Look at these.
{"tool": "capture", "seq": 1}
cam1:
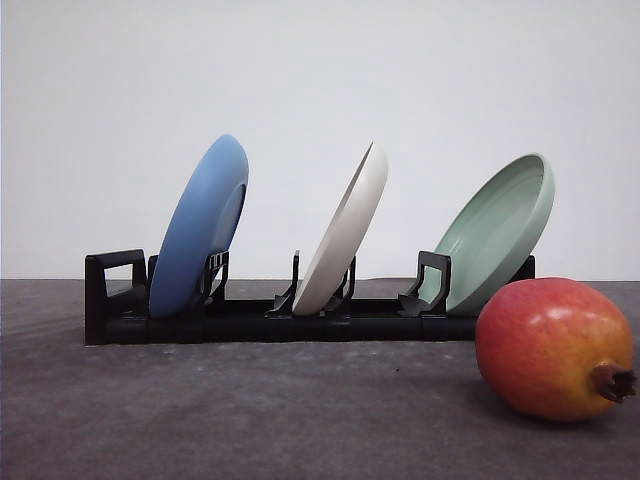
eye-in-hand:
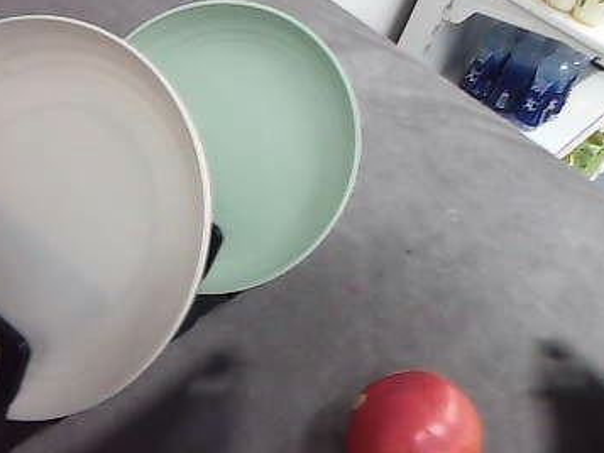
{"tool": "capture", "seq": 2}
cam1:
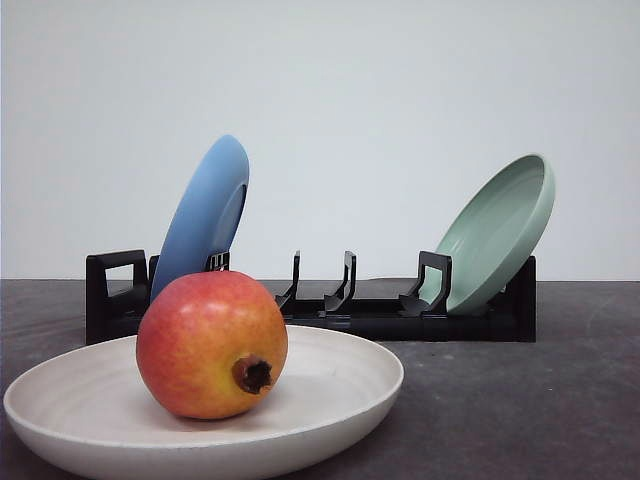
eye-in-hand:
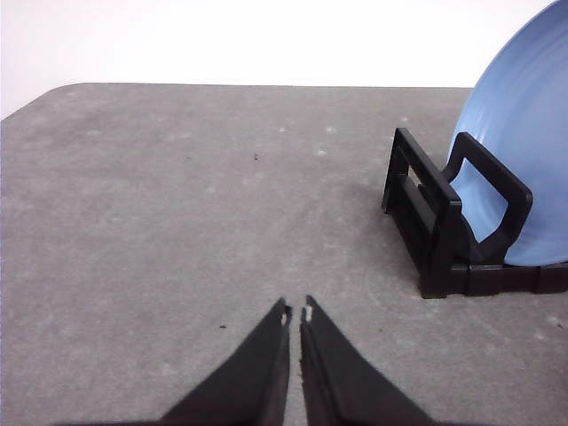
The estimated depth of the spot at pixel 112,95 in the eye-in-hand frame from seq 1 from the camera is 41.5 cm.
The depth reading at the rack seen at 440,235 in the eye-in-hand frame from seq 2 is 25.4 cm.
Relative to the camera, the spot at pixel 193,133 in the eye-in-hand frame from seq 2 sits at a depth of 51.1 cm.
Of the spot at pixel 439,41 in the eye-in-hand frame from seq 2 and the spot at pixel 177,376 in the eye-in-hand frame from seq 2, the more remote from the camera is the spot at pixel 439,41 in the eye-in-hand frame from seq 2.
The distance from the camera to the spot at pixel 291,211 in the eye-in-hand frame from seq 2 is 36.8 cm.
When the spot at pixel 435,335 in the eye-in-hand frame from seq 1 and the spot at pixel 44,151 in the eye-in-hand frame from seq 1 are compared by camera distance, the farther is the spot at pixel 435,335 in the eye-in-hand frame from seq 1.
